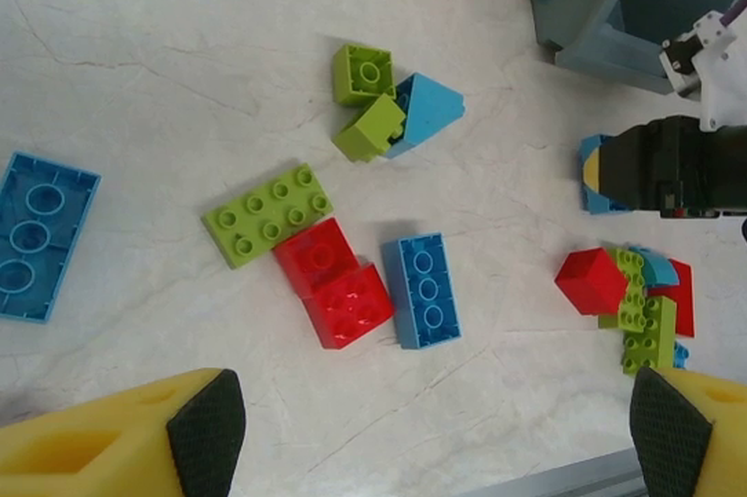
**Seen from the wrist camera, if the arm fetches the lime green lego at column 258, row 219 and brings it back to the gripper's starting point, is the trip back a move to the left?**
no

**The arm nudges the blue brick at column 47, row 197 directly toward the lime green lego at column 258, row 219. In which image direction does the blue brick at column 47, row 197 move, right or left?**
right

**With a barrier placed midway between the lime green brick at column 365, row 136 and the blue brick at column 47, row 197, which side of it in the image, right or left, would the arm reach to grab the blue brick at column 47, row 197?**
left

